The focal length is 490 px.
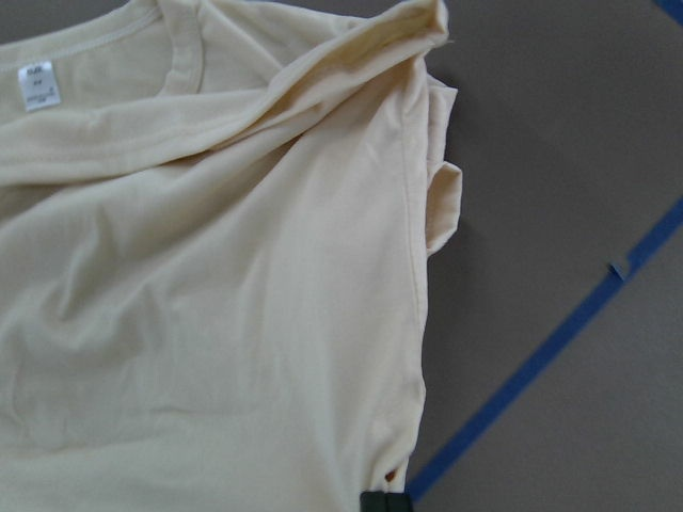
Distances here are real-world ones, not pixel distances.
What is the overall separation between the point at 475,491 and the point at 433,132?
0.194m

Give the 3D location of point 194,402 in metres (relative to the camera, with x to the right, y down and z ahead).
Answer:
(-0.078, 0.078, 0.260)

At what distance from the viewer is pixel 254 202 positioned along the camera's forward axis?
26.1 cm

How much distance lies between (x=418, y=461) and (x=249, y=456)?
9.2 cm

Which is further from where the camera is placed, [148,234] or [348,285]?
[148,234]

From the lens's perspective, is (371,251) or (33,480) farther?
(33,480)

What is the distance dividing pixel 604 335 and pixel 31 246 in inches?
12.50

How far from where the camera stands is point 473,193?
270 mm

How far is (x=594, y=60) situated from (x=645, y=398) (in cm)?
18.4

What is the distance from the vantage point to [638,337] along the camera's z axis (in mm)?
263

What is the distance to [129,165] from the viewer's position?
10.83 inches

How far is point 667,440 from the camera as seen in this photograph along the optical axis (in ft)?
0.857

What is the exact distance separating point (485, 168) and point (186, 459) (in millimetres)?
221

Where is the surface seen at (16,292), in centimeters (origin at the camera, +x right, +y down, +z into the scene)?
(-18.3, 2.2, 27.6)

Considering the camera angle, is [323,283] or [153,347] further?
[153,347]

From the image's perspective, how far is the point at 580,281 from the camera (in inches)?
10.46

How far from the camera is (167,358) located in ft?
0.869

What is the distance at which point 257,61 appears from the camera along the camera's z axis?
27.5 cm

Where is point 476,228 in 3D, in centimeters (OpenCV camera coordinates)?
(7.3, -1.4, 26.9)

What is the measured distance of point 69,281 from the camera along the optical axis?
0.892 ft

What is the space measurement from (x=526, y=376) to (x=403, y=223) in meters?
0.111
